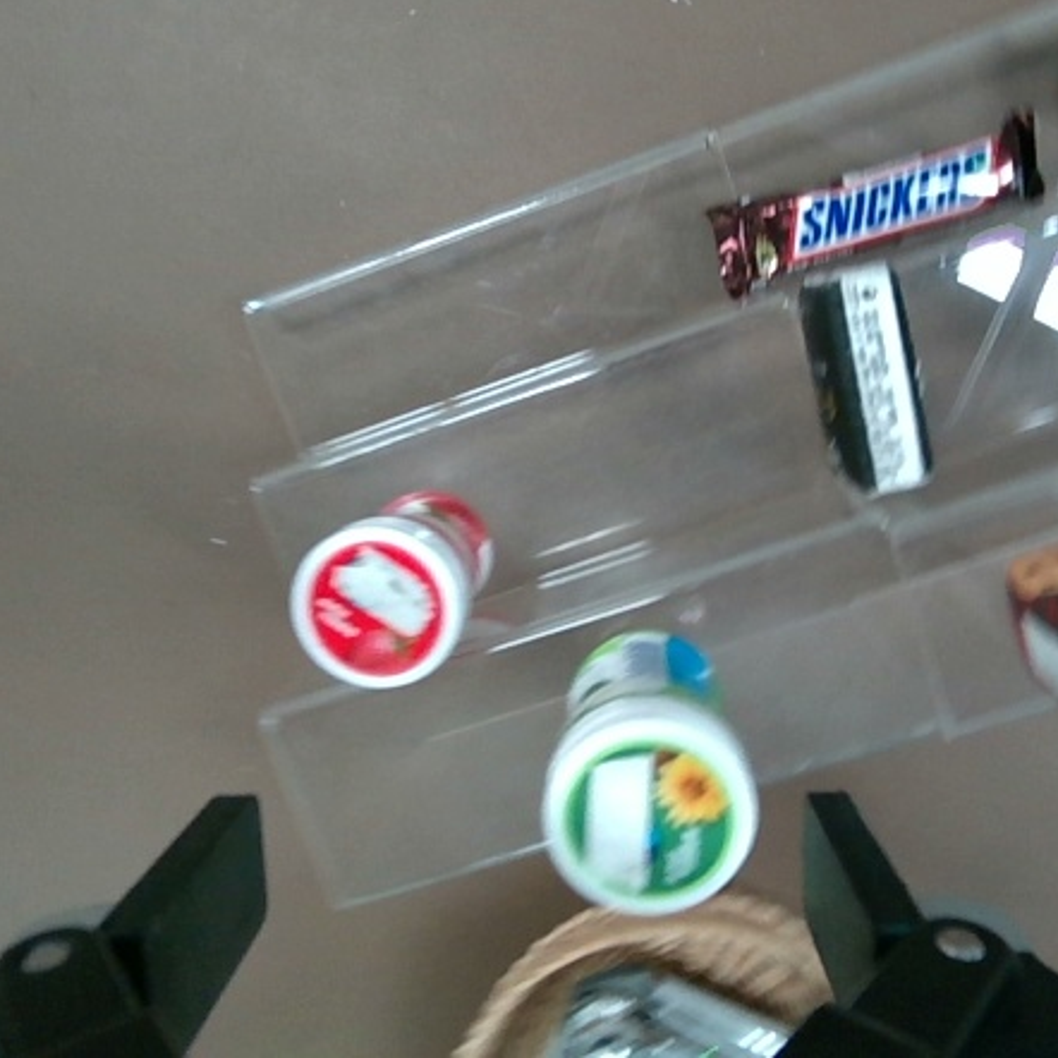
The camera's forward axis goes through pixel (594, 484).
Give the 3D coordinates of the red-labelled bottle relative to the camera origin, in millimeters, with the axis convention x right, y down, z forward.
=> (-68, 37, 297)
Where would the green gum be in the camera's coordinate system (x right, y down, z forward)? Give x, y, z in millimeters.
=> (14, 82, 238)
